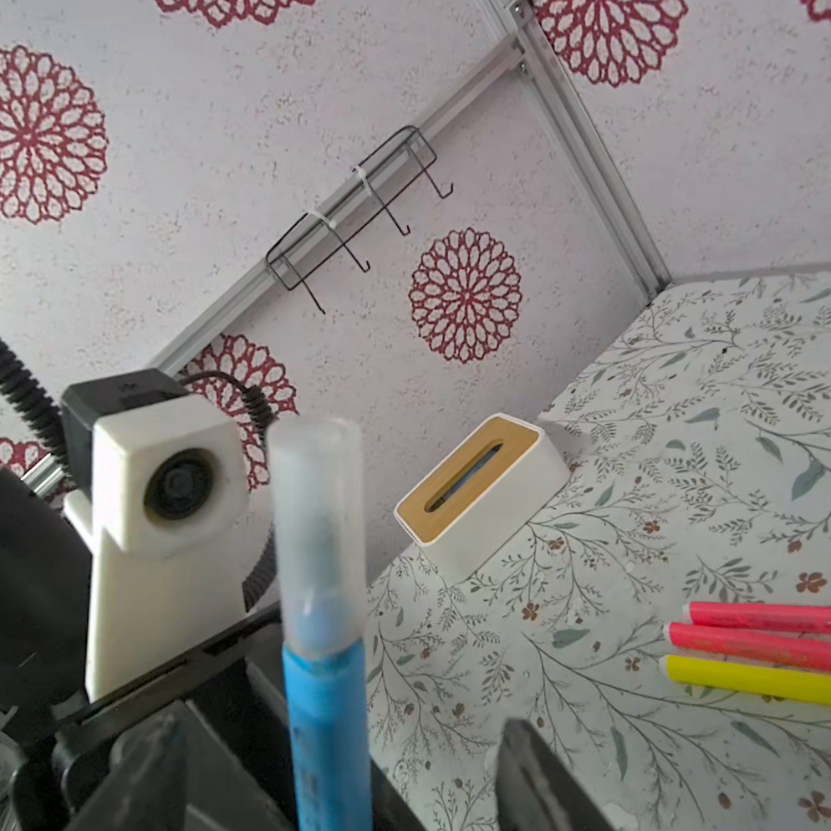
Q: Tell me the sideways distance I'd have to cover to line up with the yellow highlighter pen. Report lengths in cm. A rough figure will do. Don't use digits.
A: Twenty-seven centimetres right
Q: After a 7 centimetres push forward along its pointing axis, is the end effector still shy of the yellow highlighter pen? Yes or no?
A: Yes
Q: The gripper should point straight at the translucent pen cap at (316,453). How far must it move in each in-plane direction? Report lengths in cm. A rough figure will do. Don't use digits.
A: Zero centimetres left; five centimetres up
